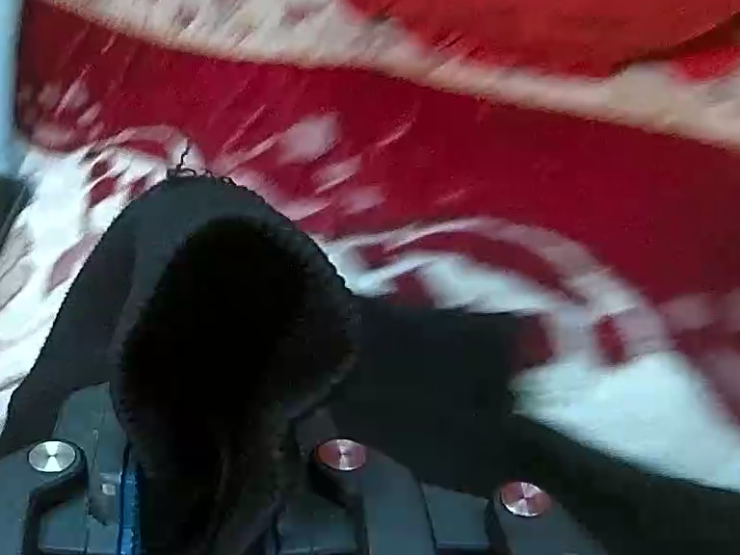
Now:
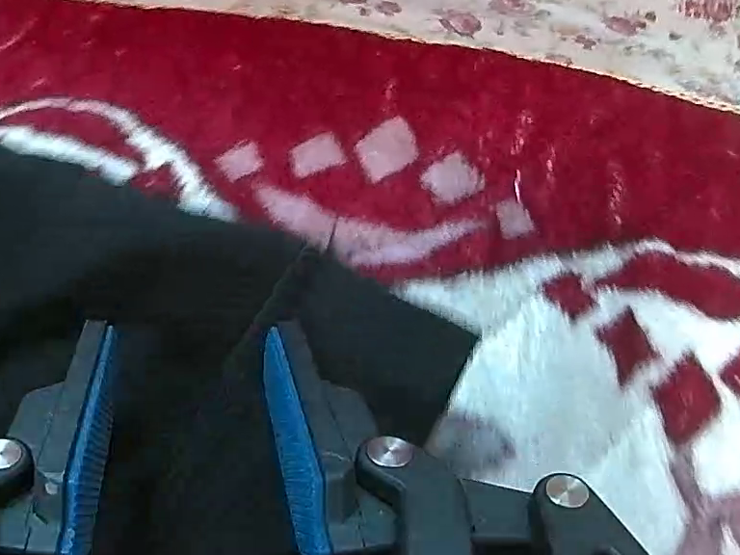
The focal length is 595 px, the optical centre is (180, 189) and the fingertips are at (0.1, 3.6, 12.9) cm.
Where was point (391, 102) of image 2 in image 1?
out of view
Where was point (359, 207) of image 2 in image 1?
out of view
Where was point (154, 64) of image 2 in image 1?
[582, 185]
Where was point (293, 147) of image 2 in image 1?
[735, 296]
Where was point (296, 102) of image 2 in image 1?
[730, 242]
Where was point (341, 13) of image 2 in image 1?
[722, 119]
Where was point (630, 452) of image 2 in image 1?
out of view
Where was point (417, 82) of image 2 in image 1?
out of view
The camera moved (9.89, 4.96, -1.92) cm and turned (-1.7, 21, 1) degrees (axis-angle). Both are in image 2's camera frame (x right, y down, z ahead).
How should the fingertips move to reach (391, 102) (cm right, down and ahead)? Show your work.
Same point in image 1: out of view, so can't triangulate
Depth ~ 23.7 cm
Right of the camera ~ 8.9 cm
Down from the camera ~ -3.7 cm
Offset = (right, down, depth) - fingertips = (8.9, -3.7, 23.7) - (0.1, 3.6, 12.9) = (8.8, -7.3, 10.8) cm
Would closing now pinch that exact spot? no
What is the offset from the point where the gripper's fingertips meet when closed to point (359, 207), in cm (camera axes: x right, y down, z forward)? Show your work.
Same point in image 1: out of view, so can't triangulate
Depth ~ 20.9 cm
Right of the camera ~ 6.5 cm
Down from the camera ~ 0.7 cm
Offset = (right, down, depth) - fingertips = (6.5, 0.7, 20.9) - (0.1, 3.6, 12.9) = (6.4, -2.9, 8.0) cm
Would closing now pinch that exact spot? no
